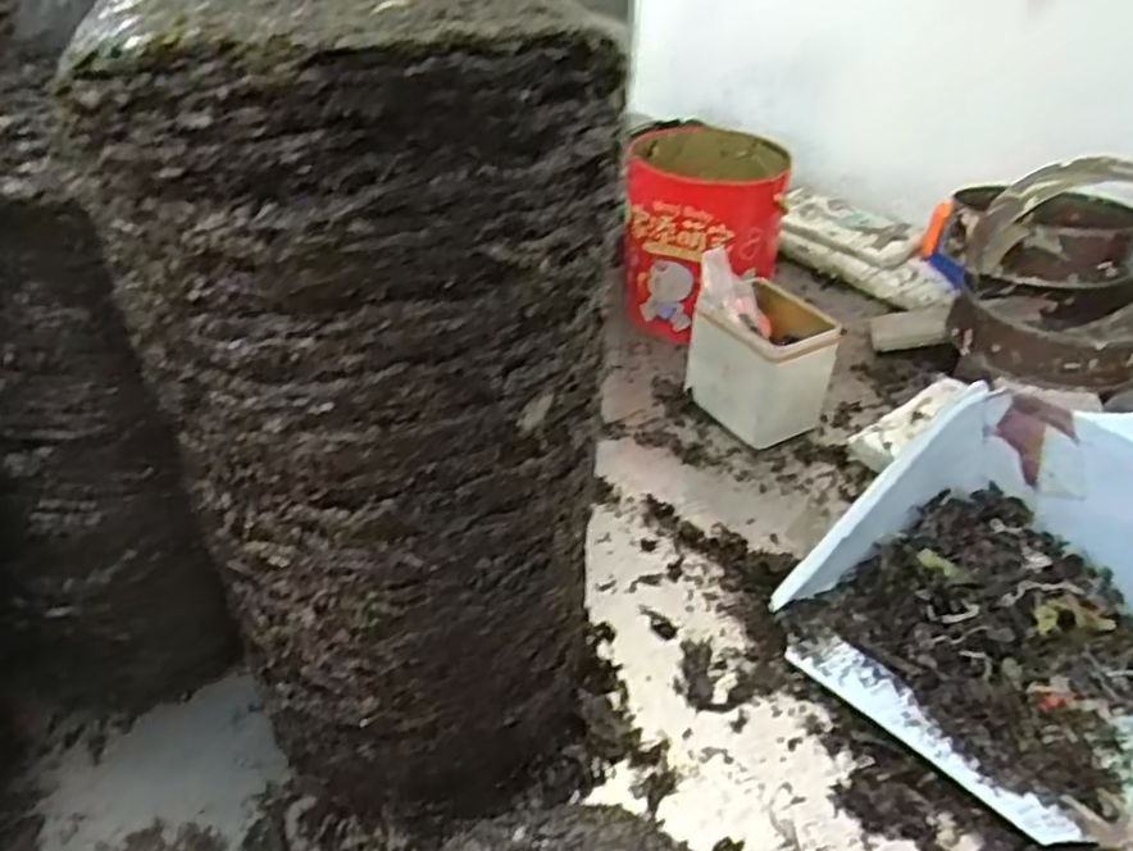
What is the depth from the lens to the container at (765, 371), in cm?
79.1
